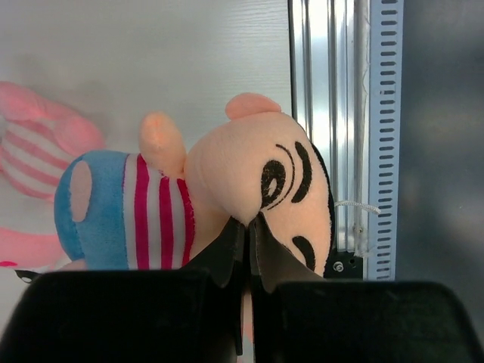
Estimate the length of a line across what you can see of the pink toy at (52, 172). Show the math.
Real size ~ 16.7 cm
Edge pixels: (52, 101), (52, 265)
Size in the image = 265 - 101 = 164 px
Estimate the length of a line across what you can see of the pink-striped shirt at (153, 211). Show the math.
Real size ~ 3.4 cm
Edge pixels: (123, 211), (193, 211)
Size in the image = 193 - 123 = 70 px
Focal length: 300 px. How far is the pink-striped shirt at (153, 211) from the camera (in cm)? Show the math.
Depth = focal length * real size / size in the image = 300 * 3.4 / 70 = 14.6 cm
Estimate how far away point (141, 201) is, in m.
0.145
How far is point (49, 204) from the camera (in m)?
0.282
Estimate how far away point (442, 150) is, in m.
0.370
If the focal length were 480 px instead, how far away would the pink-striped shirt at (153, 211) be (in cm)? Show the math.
Depth = focal length * real size / size in the image = 480 * 3.4 / 70 = 23.3 cm
